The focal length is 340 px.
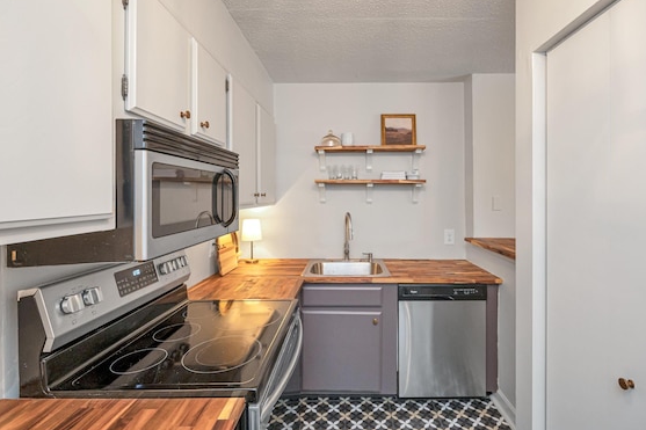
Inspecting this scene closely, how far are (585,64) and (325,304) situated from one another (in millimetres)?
1868

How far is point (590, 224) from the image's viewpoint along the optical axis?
43.2 inches

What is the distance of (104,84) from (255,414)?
0.95m

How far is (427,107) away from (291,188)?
139cm

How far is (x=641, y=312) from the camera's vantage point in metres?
0.91

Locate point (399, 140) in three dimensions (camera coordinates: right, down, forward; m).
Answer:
(0.67, -0.64, 2.85)

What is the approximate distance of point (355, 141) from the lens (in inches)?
115

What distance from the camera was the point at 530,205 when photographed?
1376 mm

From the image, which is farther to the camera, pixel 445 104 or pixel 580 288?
pixel 445 104

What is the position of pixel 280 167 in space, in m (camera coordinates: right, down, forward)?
(-0.37, -0.42, 2.98)

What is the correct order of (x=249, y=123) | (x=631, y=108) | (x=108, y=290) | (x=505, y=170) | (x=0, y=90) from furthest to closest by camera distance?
1. (x=505, y=170)
2. (x=249, y=123)
3. (x=108, y=290)
4. (x=631, y=108)
5. (x=0, y=90)

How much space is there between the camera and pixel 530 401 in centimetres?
140

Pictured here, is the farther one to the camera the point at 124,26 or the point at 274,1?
the point at 274,1

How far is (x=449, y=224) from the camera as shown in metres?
2.87

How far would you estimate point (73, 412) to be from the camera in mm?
903

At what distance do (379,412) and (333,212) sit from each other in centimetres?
153

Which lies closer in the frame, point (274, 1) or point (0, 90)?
point (0, 90)

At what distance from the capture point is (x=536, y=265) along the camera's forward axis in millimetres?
1370

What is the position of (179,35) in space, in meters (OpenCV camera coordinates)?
(-0.54, -0.68, 1.27)

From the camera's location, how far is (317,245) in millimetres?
2979

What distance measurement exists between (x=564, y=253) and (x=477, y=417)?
4.63ft

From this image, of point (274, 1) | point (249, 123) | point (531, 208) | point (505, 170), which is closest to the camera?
point (531, 208)

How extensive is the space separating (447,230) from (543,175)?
5.12ft
